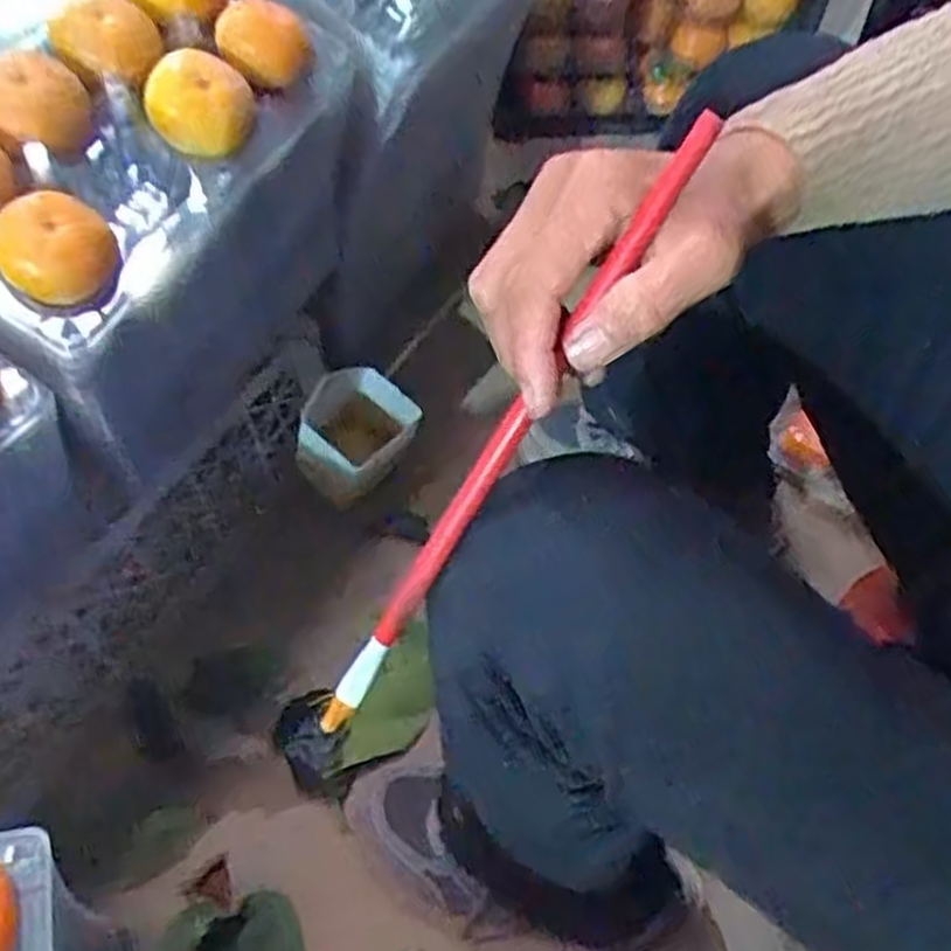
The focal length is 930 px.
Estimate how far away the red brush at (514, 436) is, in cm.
33.8
